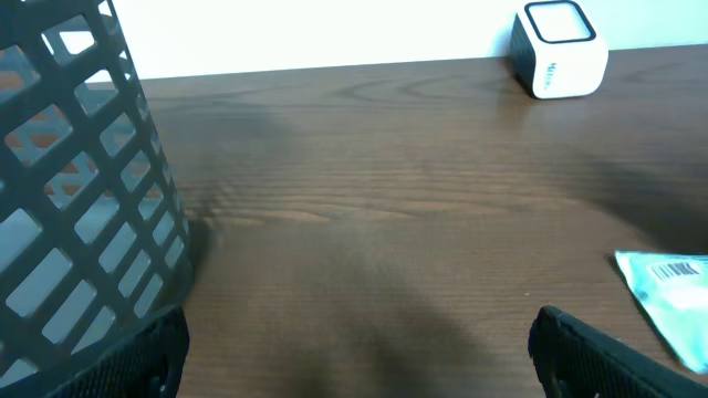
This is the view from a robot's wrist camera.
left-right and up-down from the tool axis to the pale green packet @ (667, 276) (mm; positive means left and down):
-215, 84
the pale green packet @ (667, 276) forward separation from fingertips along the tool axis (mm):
126
